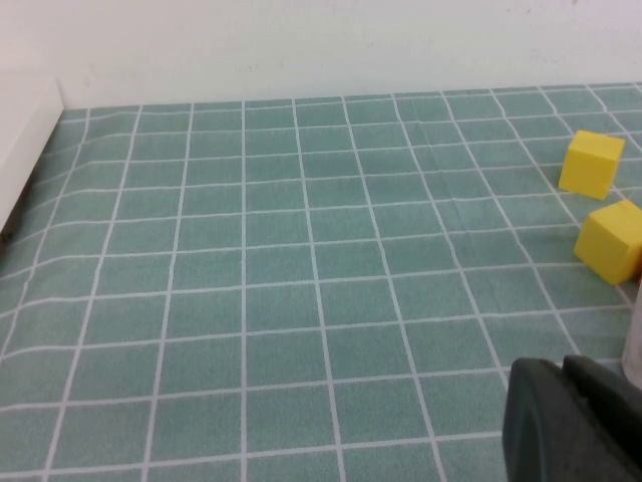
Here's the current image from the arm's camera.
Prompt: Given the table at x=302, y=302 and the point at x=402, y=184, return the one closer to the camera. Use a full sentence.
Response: Of the point at x=402, y=184 and the table at x=302, y=302, the one nearer the lens is the table at x=302, y=302.

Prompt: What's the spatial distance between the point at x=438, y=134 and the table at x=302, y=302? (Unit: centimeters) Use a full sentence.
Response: The direct distance between the point at x=438, y=134 and the table at x=302, y=302 works out to 24.9cm.

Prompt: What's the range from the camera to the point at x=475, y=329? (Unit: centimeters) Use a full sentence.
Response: From where the picture was taken, the point at x=475, y=329 is about 37.9cm away.

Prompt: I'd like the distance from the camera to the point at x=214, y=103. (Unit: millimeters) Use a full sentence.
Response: The camera is separated from the point at x=214, y=103 by 615mm.

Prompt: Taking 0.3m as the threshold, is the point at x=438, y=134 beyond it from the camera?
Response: yes

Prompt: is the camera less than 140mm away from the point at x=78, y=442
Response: no

